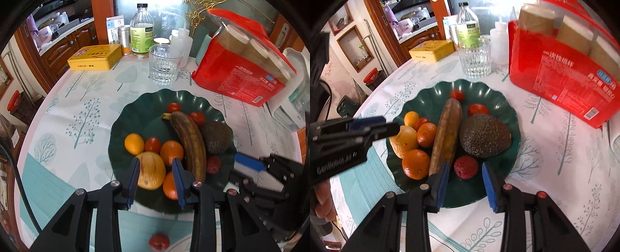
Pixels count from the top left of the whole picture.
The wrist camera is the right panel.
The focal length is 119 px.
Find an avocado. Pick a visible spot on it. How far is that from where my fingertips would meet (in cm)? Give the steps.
Where the fingertips would meet: pixel (466, 166), depth ~ 12.9 cm
Avocado: pixel (484, 135), depth ~ 13.9 cm
Forward = object depth - fingertip depth = 13.9 - 12.9 = 1.0 cm
Right of the fingertips ~ 2.2 cm
Down from the fingertips ~ -3.4 cm
Total distance = sqrt(forward**2 + right**2 + down**2) = sqrt(1.0**2 + 2.2**2 + (-3.4)**2) = 4.2 cm
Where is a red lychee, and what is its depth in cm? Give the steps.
Position in the image: (466, 167)
Edges: (454, 171), (477, 162)
Size in pixels = sqrt((477 - 454)**2 + (171 - 162)**2) = 25 px
Actual size ~ 3.3 cm
Depth = focal length * actual size / size in pixels = 119 * 3.3 / 25 = 15.7 cm
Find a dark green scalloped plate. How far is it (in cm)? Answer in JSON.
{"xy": [500, 97], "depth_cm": 20.1}
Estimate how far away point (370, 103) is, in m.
0.328
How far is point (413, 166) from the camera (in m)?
0.150
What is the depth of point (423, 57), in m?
0.363
